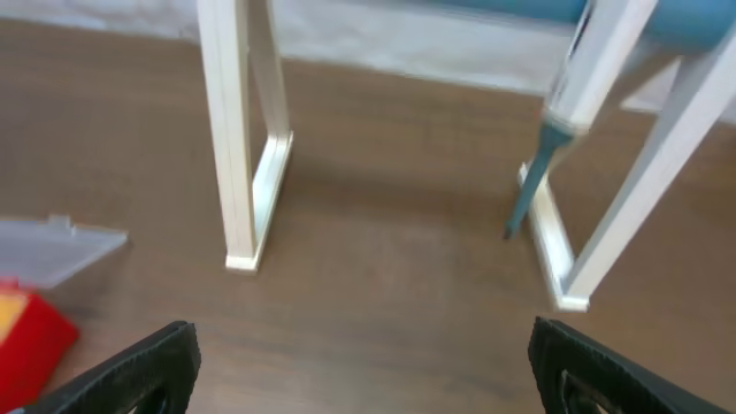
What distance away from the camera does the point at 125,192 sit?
1.175ft

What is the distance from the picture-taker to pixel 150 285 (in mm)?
303

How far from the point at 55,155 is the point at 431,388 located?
1.374 ft

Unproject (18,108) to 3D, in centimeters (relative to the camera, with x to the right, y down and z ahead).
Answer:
(-38.2, -11.1, 41.2)

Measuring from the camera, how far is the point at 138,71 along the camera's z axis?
47.7cm

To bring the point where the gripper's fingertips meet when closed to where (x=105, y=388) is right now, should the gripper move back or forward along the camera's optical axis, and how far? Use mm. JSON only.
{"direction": "back", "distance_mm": 29}

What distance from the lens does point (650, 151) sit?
24.2 centimetres

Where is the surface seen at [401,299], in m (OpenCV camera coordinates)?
(0.030, 0.076, 0.320)

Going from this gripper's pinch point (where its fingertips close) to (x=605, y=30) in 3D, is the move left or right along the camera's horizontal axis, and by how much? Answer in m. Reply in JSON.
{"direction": "right", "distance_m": 0.114}

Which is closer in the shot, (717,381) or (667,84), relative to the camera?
(717,381)

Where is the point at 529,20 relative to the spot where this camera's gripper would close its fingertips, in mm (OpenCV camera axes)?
(91, -141, 112)

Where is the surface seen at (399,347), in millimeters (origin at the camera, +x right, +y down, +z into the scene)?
(26, 108, 294)

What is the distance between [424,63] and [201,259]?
0.40m

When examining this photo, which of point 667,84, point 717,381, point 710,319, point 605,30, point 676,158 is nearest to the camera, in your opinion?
point 605,30

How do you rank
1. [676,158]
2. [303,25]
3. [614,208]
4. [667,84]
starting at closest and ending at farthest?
[676,158] → [614,208] → [303,25] → [667,84]

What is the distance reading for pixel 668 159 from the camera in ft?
0.78

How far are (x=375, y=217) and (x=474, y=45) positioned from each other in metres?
0.30

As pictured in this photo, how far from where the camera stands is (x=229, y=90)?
222 millimetres

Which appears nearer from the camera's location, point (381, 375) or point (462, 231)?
point (381, 375)

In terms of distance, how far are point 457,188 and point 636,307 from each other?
19.8cm

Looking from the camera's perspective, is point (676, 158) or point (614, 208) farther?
point (614, 208)

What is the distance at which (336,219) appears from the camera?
36.6cm

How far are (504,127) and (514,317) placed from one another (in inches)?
10.52

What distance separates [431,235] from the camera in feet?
1.20

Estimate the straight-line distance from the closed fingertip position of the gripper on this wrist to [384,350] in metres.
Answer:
0.21

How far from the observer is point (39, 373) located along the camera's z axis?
238mm

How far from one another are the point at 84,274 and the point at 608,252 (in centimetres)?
41.6
